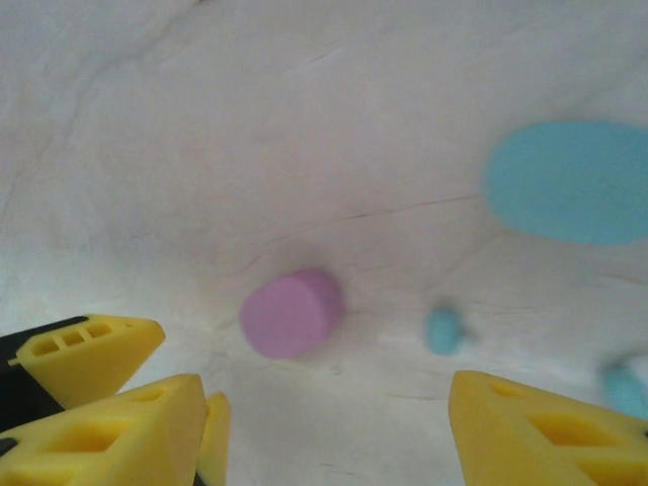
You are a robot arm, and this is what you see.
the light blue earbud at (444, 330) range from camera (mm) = 179
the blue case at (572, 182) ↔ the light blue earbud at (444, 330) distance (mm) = 81
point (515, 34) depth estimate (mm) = 152
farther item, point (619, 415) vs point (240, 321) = point (240, 321)
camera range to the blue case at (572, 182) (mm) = 133
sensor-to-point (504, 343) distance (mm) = 179
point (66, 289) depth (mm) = 366
